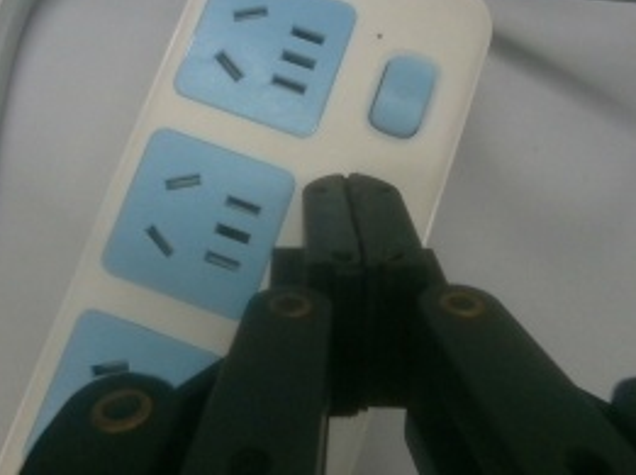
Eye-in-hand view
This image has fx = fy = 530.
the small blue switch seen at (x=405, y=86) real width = 1.2 cm
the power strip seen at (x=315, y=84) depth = 12.1 cm
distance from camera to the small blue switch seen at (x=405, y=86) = 12.1 cm
